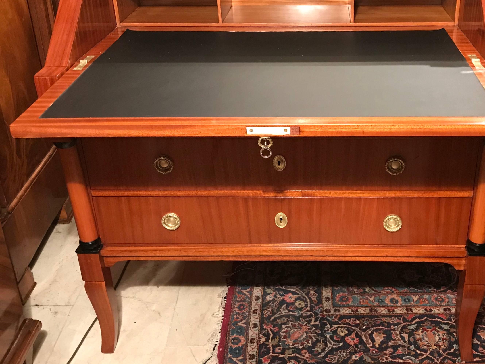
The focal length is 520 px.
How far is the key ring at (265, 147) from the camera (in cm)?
126.5
